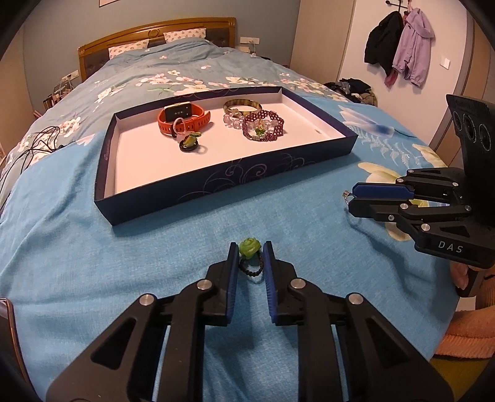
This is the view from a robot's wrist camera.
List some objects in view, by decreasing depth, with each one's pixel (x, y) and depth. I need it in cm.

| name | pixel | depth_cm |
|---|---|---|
| brown bangle | [234, 112] | 25.0 |
| purple beaded bracelet | [254, 128] | 24.4 |
| orange smartwatch | [169, 131] | 21.4 |

